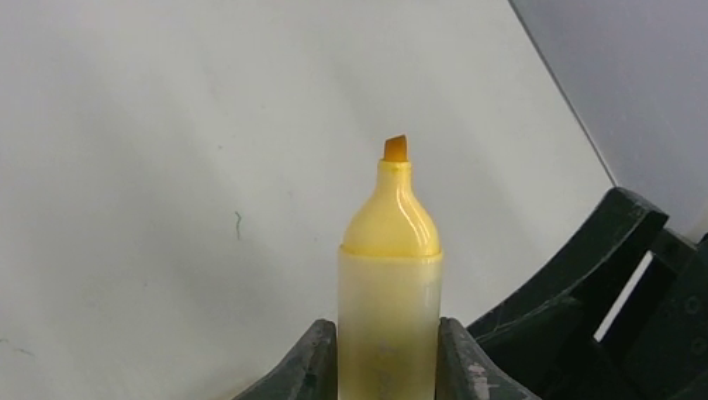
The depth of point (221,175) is 36cm.
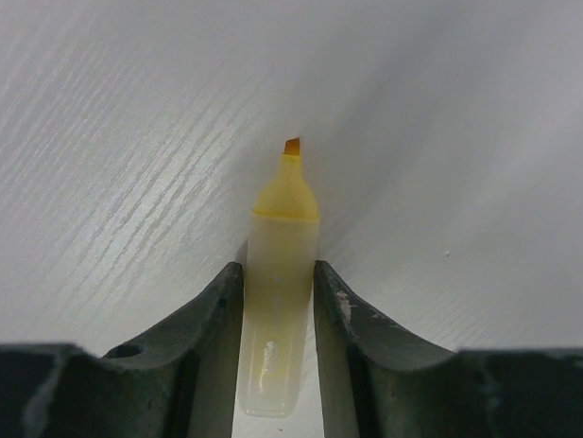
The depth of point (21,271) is 15cm.
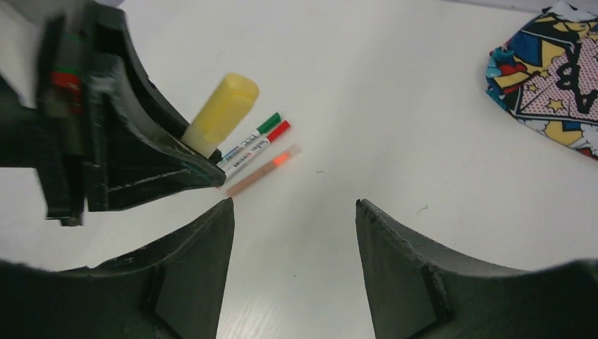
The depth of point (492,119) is 41cm.
